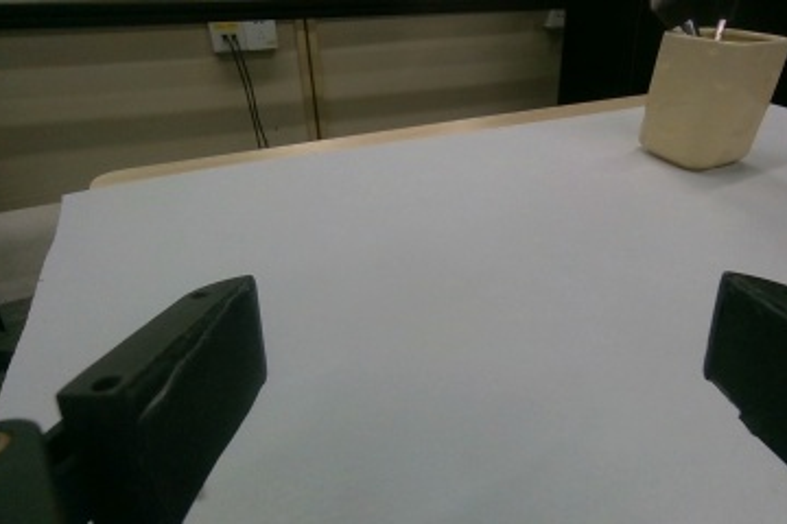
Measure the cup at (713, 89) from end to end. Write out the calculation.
Physical size: about 13.5 cm
Opposite edges: (693, 169), (729, 30)
Size in pixels = sqrt((729 - 693)^2 + (169 - 30)^2) = 144 px
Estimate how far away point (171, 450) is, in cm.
6.5
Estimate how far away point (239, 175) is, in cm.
40.4
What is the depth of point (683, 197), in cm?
38.7
